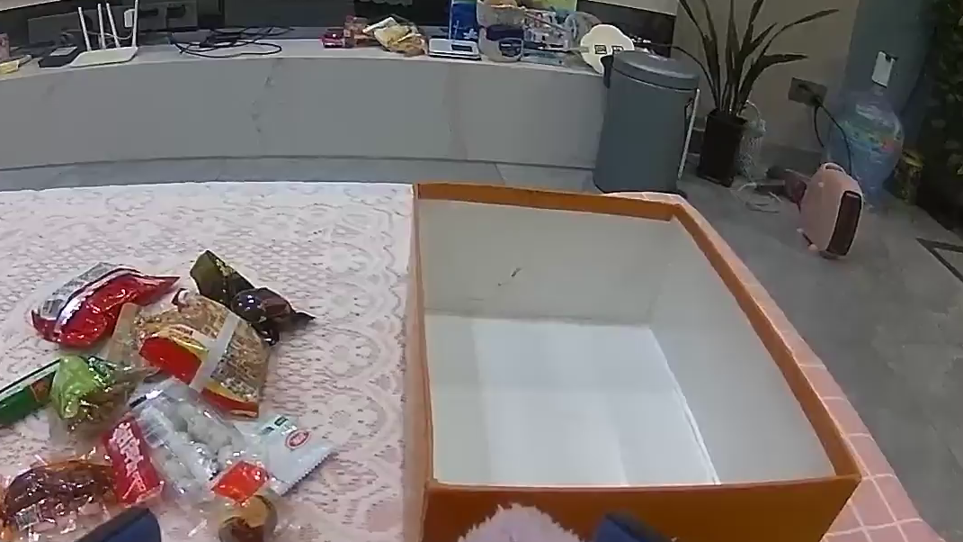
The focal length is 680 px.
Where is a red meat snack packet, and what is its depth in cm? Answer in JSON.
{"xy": [77, 314], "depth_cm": 50.5}
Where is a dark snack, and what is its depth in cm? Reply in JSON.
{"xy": [263, 311], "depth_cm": 50.8}
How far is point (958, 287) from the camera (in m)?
1.534
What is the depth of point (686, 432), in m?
0.450
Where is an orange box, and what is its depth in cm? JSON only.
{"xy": [592, 363], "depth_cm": 51.1}
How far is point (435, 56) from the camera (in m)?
1.763
